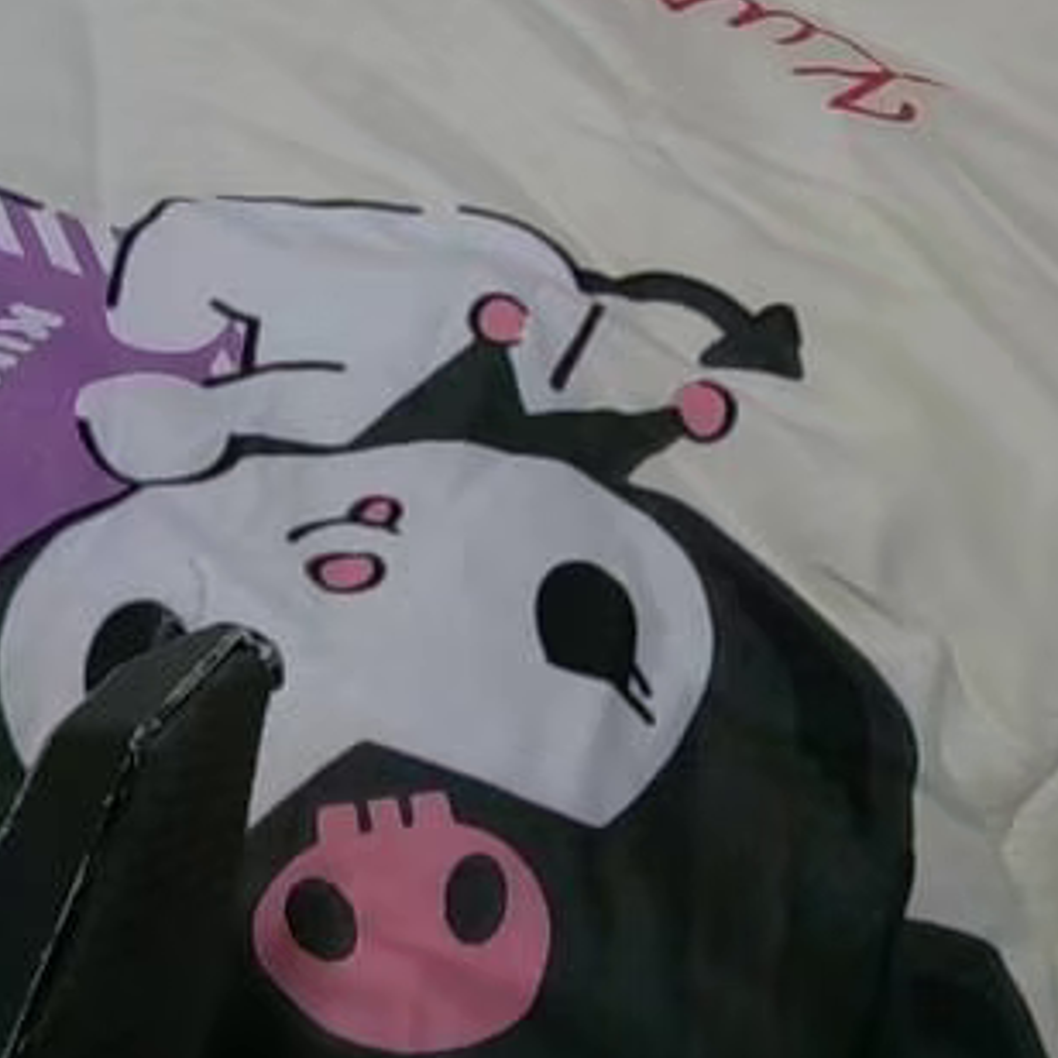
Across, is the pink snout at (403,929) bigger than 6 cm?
Nope
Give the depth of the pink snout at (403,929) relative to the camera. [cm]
18.1 cm
